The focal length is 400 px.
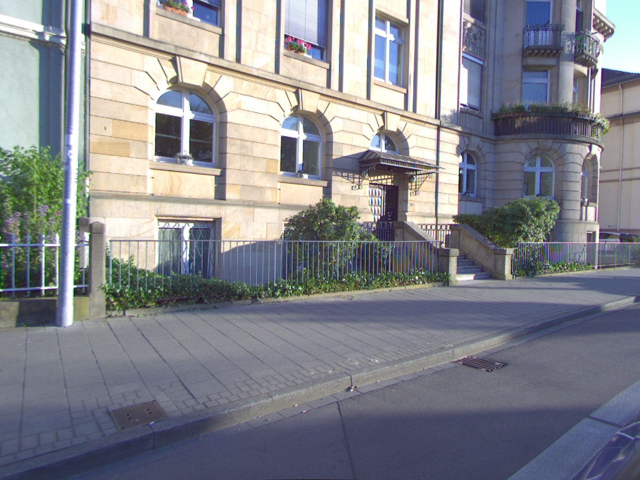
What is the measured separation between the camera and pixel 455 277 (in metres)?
10.4

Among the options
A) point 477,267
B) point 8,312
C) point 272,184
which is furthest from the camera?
point 477,267

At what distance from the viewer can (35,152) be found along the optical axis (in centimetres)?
687

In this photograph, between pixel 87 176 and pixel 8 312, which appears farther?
pixel 87 176

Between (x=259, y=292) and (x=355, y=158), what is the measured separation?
731 cm

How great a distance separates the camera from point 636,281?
12.3 meters

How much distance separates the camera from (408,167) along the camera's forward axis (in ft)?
48.0

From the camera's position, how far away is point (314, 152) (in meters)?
14.3

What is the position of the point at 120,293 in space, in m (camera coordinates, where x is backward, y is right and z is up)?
(-5.78, -2.94, -0.76)

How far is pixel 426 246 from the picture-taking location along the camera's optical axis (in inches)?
432

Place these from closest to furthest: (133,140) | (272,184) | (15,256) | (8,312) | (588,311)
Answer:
(8,312), (15,256), (588,311), (133,140), (272,184)

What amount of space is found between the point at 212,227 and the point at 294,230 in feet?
10.0

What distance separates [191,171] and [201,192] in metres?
0.57

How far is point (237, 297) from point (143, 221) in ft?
12.7

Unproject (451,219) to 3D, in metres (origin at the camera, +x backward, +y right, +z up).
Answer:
(-16.05, 5.27, 0.78)

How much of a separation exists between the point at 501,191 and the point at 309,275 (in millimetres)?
13241

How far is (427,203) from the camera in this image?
1526cm

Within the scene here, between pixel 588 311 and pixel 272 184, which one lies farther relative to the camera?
pixel 272 184

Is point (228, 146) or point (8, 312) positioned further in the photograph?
point (228, 146)

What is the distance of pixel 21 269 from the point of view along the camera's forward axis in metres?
5.95

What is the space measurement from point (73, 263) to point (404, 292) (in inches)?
247

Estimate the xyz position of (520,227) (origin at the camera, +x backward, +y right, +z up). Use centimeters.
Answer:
(-1270, 633, 37)

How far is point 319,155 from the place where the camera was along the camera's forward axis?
12847mm
